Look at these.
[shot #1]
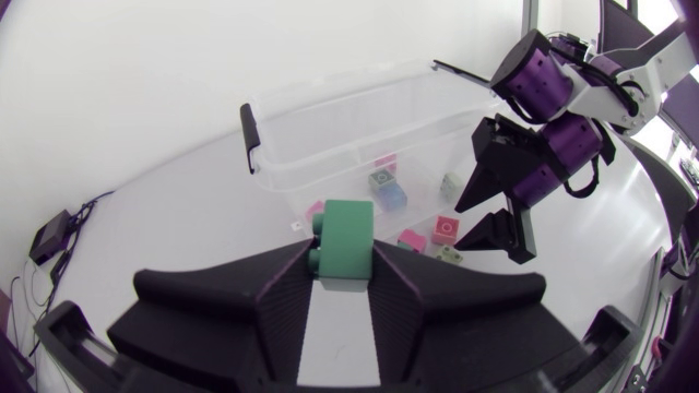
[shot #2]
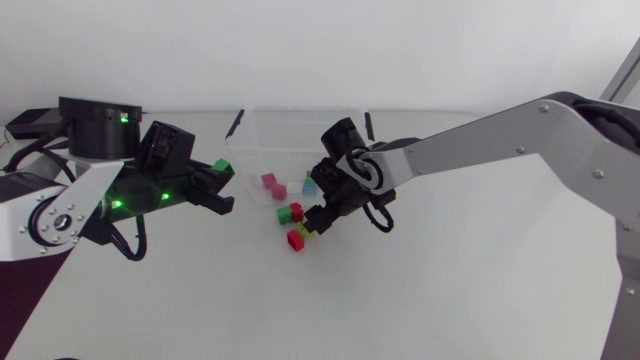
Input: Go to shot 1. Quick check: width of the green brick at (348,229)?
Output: 20 mm
